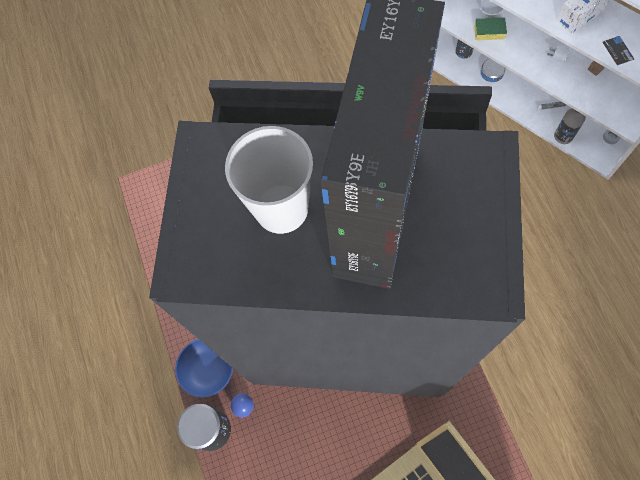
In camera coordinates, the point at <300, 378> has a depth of 1088 mm.
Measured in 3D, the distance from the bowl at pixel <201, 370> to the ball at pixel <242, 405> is 119 mm.
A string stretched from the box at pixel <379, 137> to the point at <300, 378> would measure 728 mm.
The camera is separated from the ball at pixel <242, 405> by 1161 mm.
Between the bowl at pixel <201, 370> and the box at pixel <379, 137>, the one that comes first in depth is the box.
